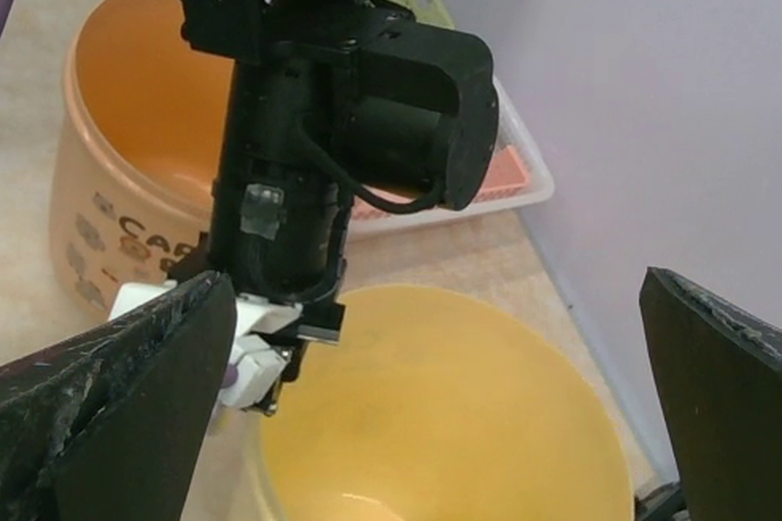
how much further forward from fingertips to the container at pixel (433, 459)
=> 110 mm.
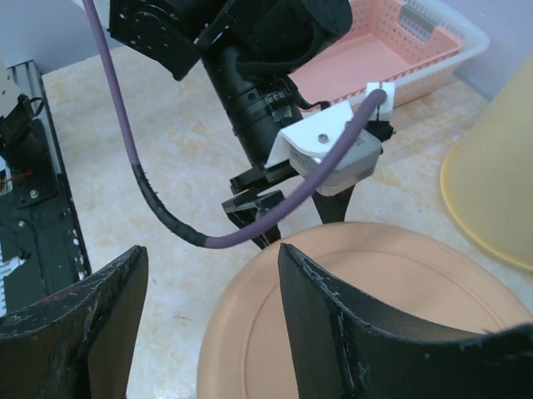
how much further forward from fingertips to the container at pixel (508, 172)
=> 198 mm.
